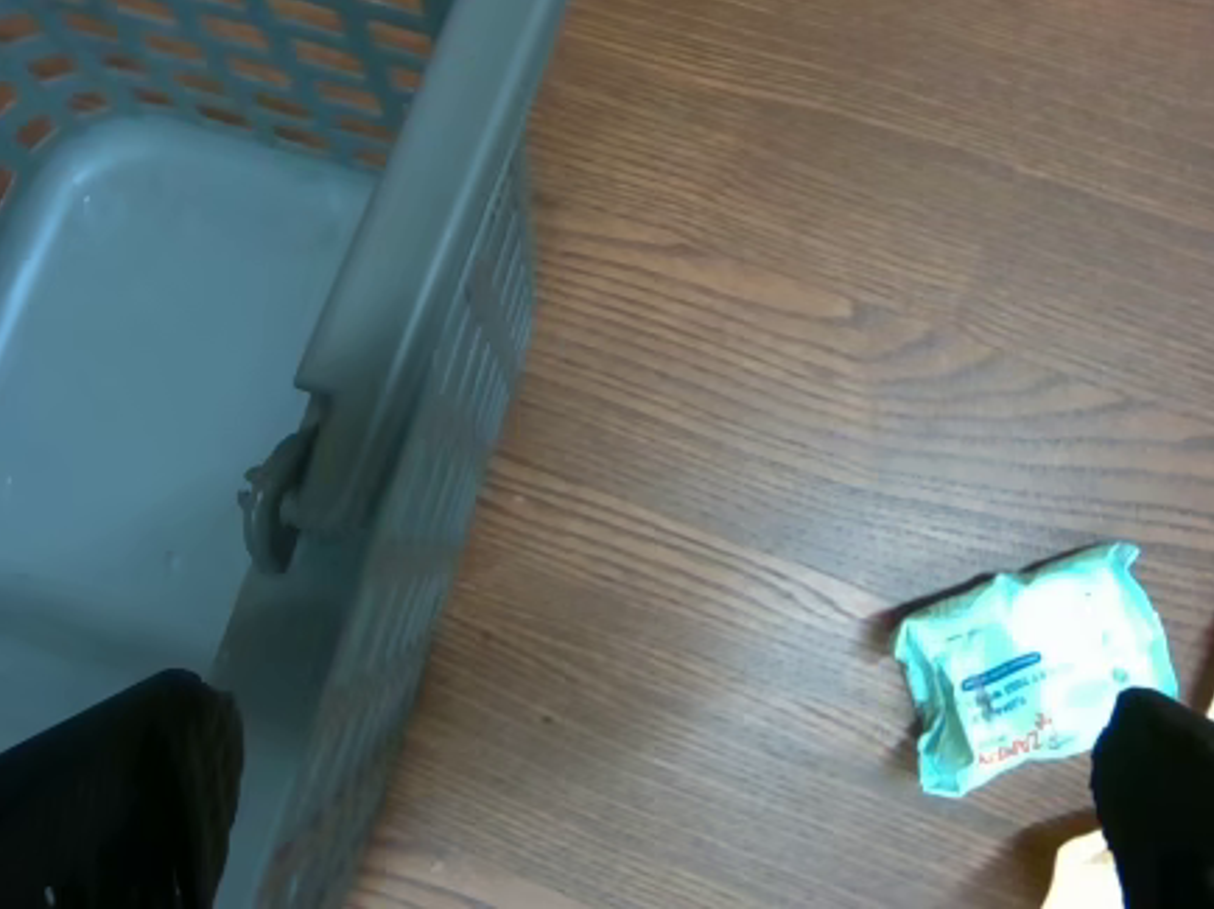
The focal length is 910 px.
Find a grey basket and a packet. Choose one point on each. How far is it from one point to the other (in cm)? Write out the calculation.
Grey basket: at (104, 211), depth ≈ 39.9 cm
Packet: at (1025, 653), depth ≈ 36.6 cm
Gap across the image ≈ 43.5 cm
Depth gap = 39.9 - 36.6 = 3.3 cm
Straight-line distance = √(gap across the image² + depth gap²) = √(43.5² + 3.3²) = 43.6 cm
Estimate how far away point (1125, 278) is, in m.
0.418
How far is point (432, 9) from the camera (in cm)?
26.5
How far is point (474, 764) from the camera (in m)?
0.383
